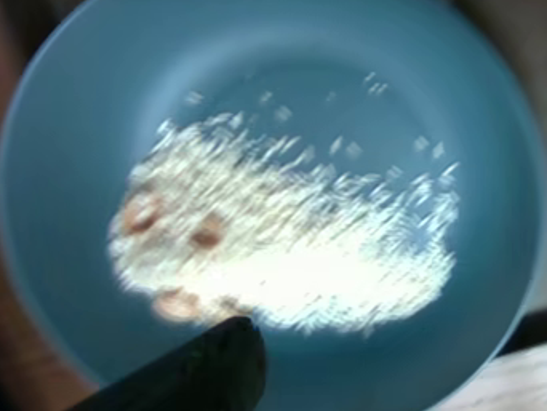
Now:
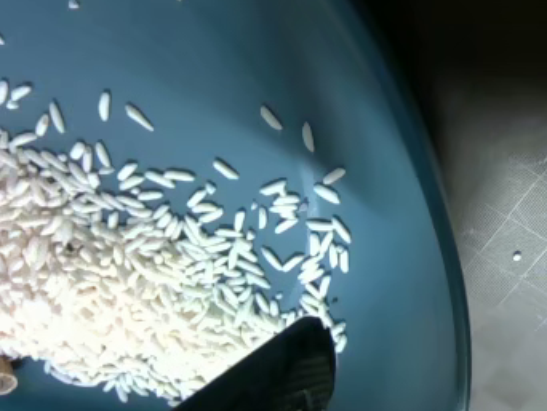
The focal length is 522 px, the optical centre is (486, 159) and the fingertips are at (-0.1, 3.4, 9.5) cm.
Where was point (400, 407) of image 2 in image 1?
[483, 308]
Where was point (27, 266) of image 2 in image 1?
[281, 238]
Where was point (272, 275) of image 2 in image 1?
[411, 231]
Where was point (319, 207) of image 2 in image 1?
[444, 183]
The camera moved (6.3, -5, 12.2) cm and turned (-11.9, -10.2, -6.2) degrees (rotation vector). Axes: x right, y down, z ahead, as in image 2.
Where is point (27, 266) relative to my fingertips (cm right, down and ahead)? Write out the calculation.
Match in image 1: (281, 238)
Lens distortion: small
Corrected for the turn = (281, 238) rotated by (11.9, 10.2, 6.2) degrees = (382, 111)
Shift in x = 382 - 27 = 355 px
Pixels from centre = 382 - 486 = -104 px
Depth = (focal length × move right - pixels from centre × move ahead) / shift = (522 × 6.3 - (-104) × 12.2) / 355 = (3288.6 - (-1268.8)) / 355 = 4557.4 / 355 = 12.8 cm
Right of the camera ≈ -11.4 cm
Down from the camera ≈ 2.7 cm
Offset = (right, down, depth) - fingertips = (-11.4, 2.7, 12.8) - (-0.1, 3.4, 9.5) = (-11.3, -0.7, 3.3) cm
Between the fingers? no
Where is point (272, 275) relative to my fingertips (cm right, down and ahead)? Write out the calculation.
Match in image 1: (411, 231)
Lens distortion: small
Corrected for the turn = (411, 231) rotated by (11.9, 10.2, 6.2) degrees = (503, 118)
Shift in x = 503 - 272 = 231 px
Pixels from centre = 503 - 486 = 17 px
Depth = (focal length × move right - pixels from centre × move ahead) / shift = (522 × 6.3 - 17 × 12.2) / 231 = (3288.6 - 207.4) / 231 = 3081.2 / 231 = 13.3 cm
Right of the camera = (x - centre x) × depth / focal length = (272 - 486) × 13.3 / 522 = -5.5 cm
Down from the camera = (y - centre y) × depth / focal length = (275 - 159) × 13.3 / 522 = 3.0 cm
Offset = (right, down, depth) - fingertips = (-5.5, 3.0, 13.3) - (-0.1, 3.4, 9.5) = (-5.4, -0.4, 3.8) cm
Between the fingers? no
